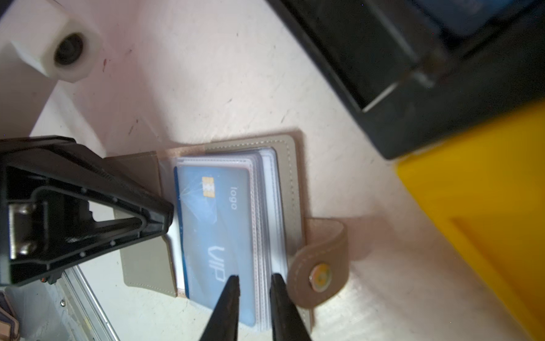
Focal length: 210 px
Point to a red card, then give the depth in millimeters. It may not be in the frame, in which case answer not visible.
not visible
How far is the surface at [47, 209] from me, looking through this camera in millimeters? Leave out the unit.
111
